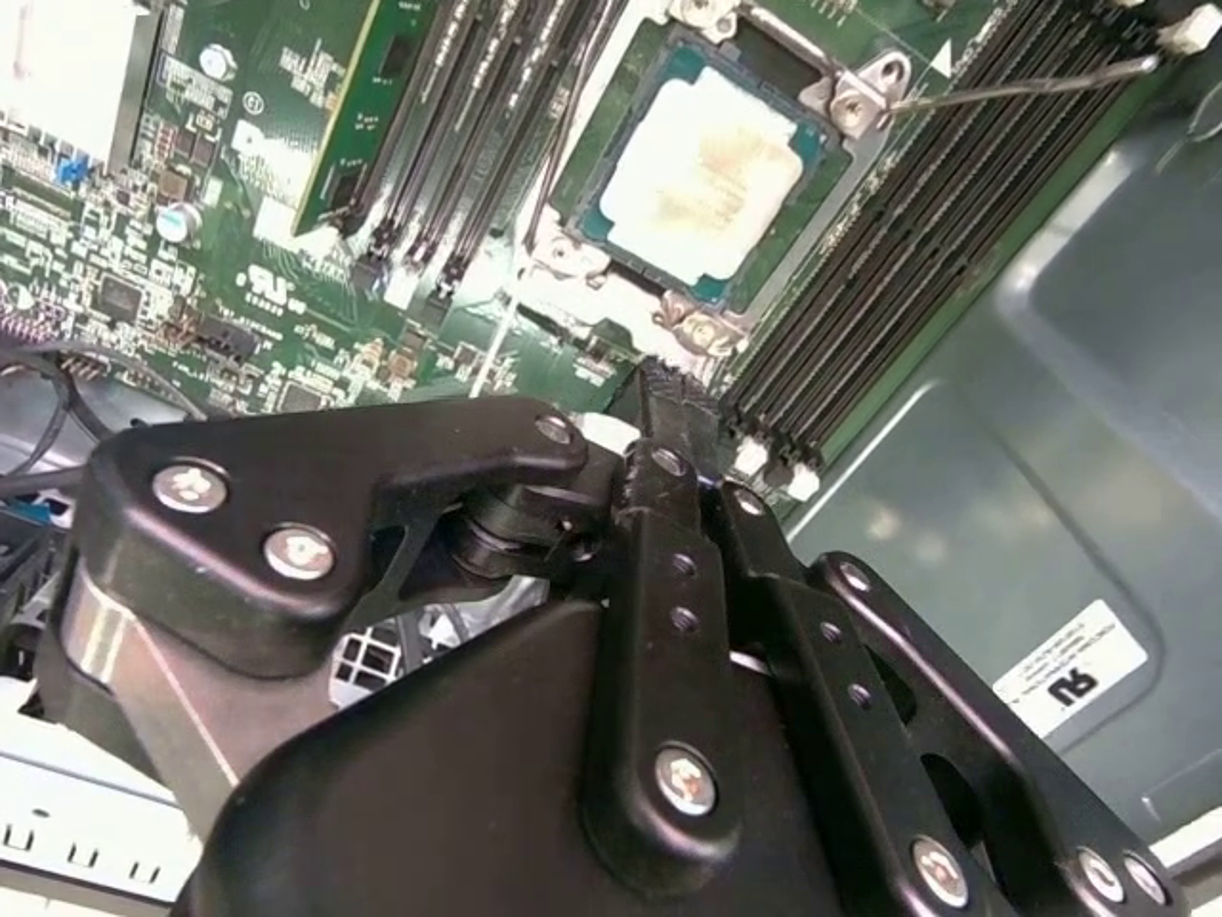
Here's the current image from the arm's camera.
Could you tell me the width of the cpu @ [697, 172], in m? 0.046 m
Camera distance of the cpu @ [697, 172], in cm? 19.6 cm
